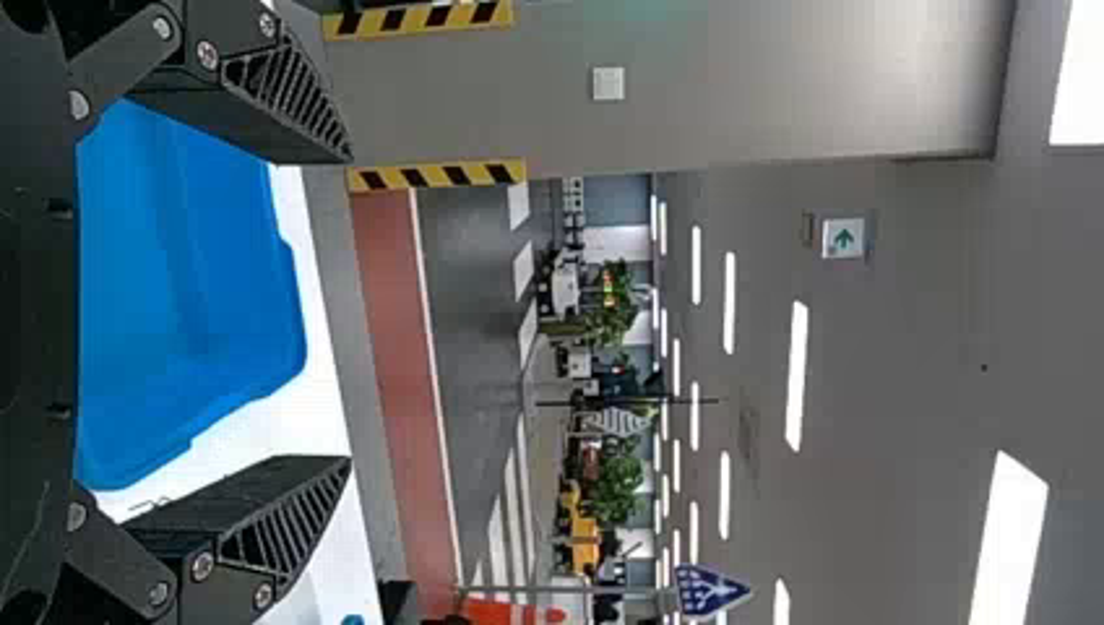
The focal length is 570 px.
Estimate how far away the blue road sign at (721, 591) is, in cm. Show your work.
Real size ≈ 45.6 cm
Edge pixels: (678, 591), (748, 591)
Size in pixels = 748 − 678 = 70 px
Depth = focal length × real size / size in pixels = 570 × 45.6 / 70 = 371.3 cm
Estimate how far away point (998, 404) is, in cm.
227.3
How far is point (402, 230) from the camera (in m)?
3.245
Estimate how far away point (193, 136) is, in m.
0.469
